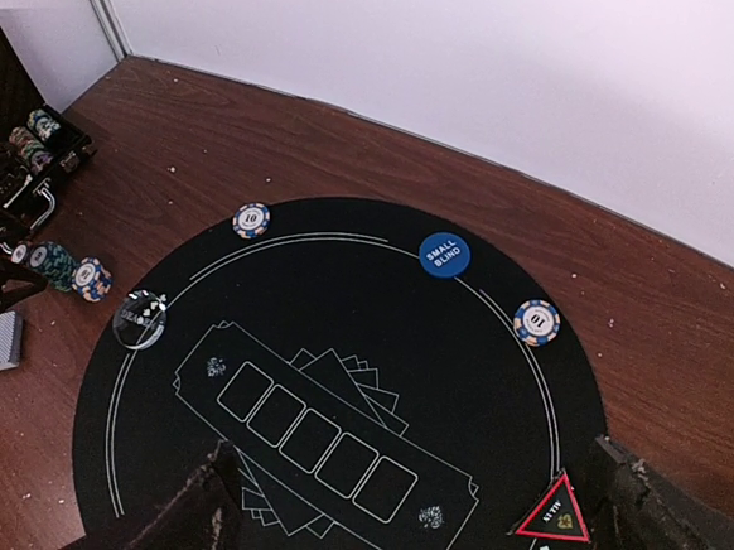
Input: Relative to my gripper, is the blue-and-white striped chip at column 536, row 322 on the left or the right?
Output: Right
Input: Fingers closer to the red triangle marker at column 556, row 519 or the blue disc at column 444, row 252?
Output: The red triangle marker
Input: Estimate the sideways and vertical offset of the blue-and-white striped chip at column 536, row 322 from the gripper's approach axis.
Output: Right 10.6 centimeters / down 11.6 centimeters
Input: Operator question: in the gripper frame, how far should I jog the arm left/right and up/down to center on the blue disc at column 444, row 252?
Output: Right 3.0 centimeters / down 8.3 centimeters
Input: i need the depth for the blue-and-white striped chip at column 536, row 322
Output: ~35.3 centimeters
